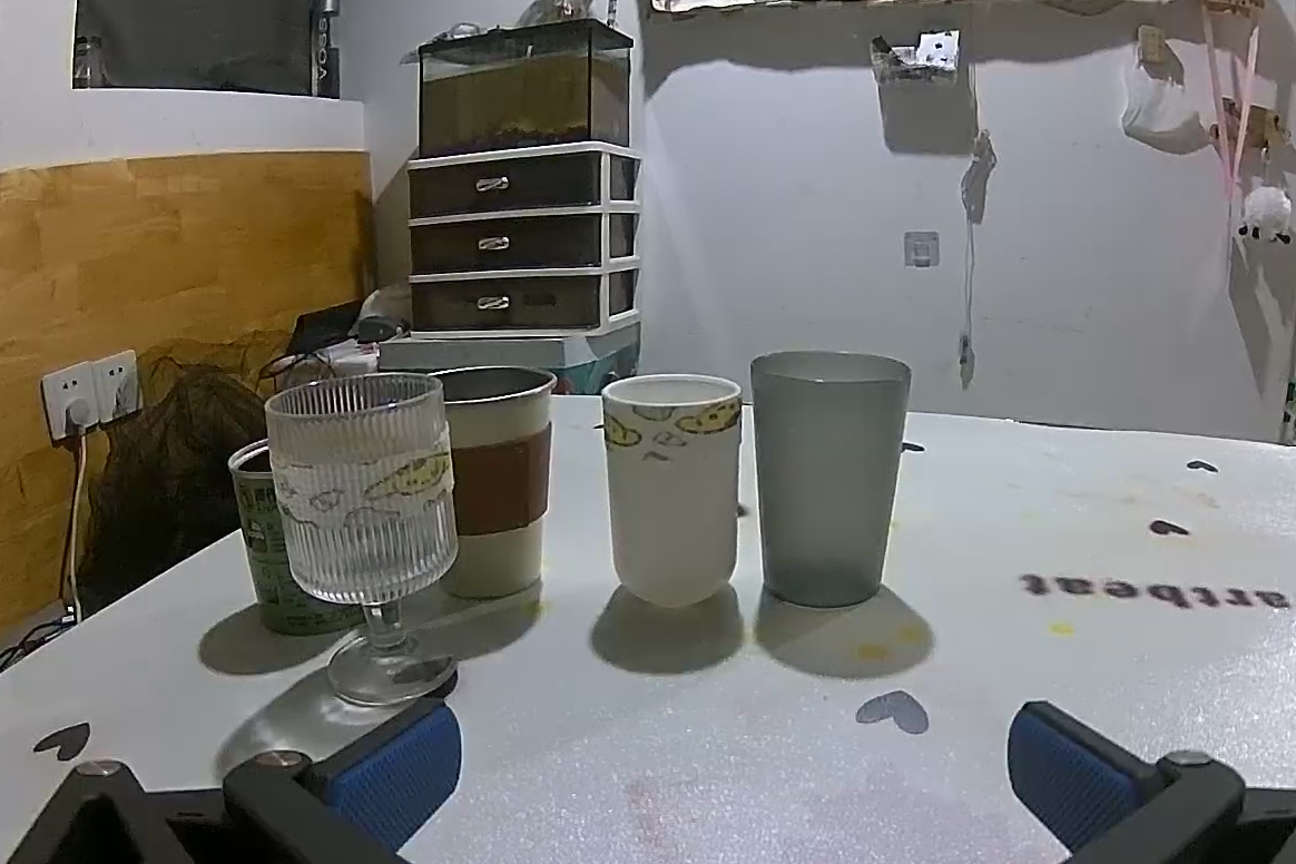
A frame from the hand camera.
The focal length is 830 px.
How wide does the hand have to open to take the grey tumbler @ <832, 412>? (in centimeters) Roughly 6.4 centimeters.
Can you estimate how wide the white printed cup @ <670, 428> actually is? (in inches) Probably around 2.3 inches.
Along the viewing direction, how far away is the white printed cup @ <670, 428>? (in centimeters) The camera is 35.0 centimeters from the white printed cup @ <670, 428>.
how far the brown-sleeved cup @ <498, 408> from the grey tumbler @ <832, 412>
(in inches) The distance is about 5.9 inches.
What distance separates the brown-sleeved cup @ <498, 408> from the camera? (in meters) Its depth is about 0.363 meters.
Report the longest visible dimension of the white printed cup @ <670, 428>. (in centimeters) Estimated 11.0 centimeters.
